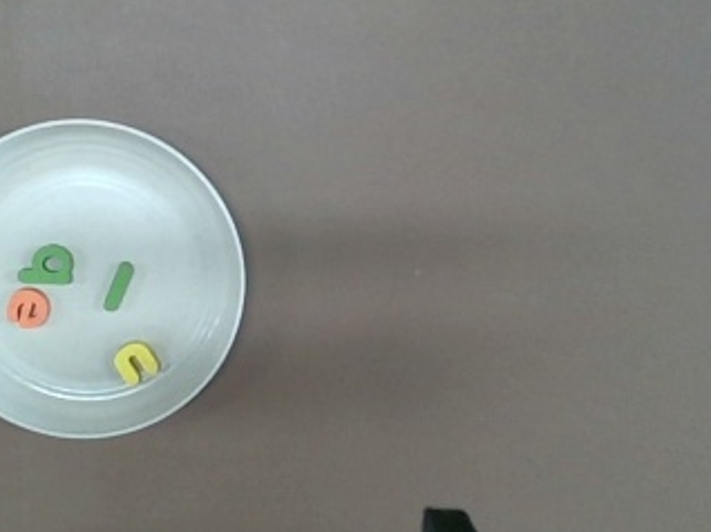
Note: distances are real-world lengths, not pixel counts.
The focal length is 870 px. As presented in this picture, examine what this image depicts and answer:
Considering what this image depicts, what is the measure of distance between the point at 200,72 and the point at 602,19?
25.0cm

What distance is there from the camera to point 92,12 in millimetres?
501

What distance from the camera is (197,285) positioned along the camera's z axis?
1.764 feet

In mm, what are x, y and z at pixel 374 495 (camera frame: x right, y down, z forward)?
(11, 151, 589)

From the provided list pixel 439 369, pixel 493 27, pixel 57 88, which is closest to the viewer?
pixel 57 88

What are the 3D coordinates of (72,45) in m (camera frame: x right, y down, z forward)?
(-0.172, -0.134, 0.503)

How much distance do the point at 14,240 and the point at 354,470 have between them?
0.266m

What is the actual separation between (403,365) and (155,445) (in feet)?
0.557

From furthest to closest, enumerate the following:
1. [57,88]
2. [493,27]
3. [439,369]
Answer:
[439,369] → [493,27] → [57,88]

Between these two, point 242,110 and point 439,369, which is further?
point 439,369

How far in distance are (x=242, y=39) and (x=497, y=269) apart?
21.7 centimetres

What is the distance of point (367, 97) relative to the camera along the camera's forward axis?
0.537 meters

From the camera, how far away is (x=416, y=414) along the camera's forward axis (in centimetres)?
58.3

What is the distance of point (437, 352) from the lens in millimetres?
576

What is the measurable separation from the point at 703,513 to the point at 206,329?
0.356 meters

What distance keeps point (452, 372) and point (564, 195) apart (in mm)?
133

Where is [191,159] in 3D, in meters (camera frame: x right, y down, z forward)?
(-0.102, -0.066, 0.528)

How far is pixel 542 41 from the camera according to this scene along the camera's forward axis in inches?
21.51

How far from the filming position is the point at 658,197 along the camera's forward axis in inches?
22.74

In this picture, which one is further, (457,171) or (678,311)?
(678,311)

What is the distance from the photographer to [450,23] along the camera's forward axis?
21.09 inches

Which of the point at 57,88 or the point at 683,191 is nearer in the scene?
the point at 57,88

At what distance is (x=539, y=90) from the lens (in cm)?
55.2
